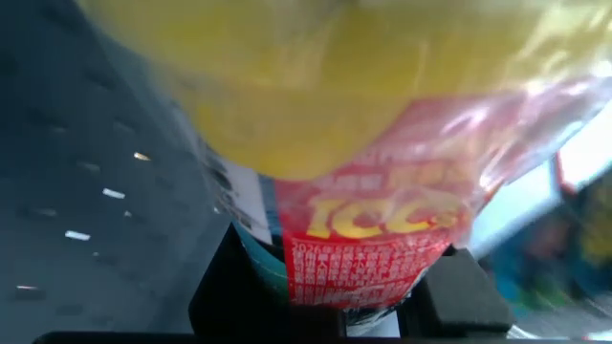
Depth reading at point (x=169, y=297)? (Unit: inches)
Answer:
8.8 inches
